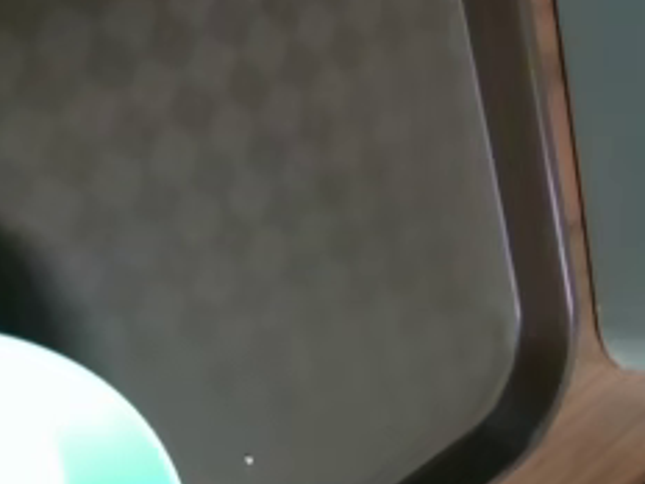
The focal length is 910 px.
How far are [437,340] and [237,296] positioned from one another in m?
0.081

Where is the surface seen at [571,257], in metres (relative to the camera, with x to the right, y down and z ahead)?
(0.086, 0.006, 0.315)

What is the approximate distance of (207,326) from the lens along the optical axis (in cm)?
24.2

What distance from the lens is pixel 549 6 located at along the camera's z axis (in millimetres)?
315

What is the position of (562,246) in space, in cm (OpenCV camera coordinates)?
(8.2, 0.2, 31.0)

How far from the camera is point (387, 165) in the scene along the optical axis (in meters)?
0.275

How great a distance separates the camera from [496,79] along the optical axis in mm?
294

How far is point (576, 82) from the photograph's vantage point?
1.051ft

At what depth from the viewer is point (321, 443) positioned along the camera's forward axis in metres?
0.271

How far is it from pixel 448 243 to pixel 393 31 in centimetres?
6.9

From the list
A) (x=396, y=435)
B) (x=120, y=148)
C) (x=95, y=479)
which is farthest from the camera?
(x=396, y=435)

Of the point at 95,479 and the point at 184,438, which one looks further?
the point at 184,438

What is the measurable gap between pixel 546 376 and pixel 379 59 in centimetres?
12.9

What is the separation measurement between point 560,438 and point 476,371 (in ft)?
0.207

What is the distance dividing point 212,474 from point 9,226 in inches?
3.55

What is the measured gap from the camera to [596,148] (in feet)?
1.064

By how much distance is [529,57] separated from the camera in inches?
11.42

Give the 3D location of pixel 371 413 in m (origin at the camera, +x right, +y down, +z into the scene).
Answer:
(0.015, 0.054, 0.283)

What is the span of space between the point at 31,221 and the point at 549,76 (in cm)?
18.9

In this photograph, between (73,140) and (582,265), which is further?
(582,265)

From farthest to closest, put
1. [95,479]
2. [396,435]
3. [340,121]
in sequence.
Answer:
[396,435] → [340,121] → [95,479]

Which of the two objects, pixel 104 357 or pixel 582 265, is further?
pixel 582 265

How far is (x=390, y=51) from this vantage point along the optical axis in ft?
0.887
